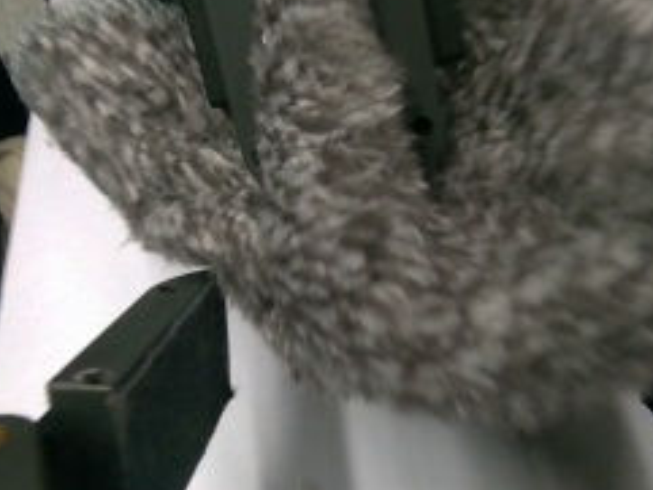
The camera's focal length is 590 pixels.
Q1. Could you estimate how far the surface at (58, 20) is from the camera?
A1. approx. 9.2 cm

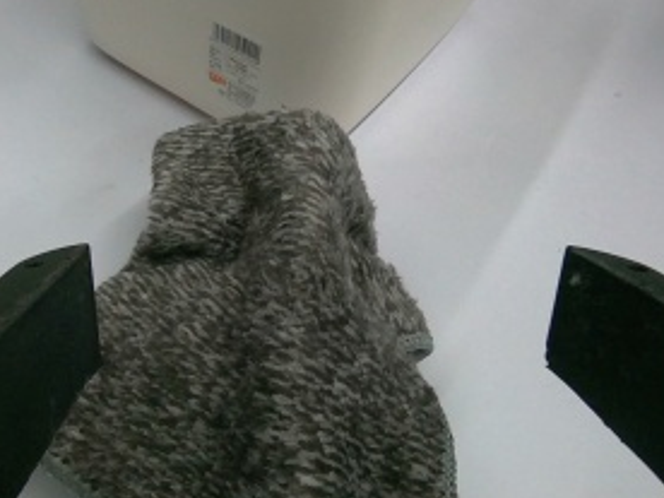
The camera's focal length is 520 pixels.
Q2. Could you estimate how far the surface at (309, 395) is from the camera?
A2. approx. 11.8 cm

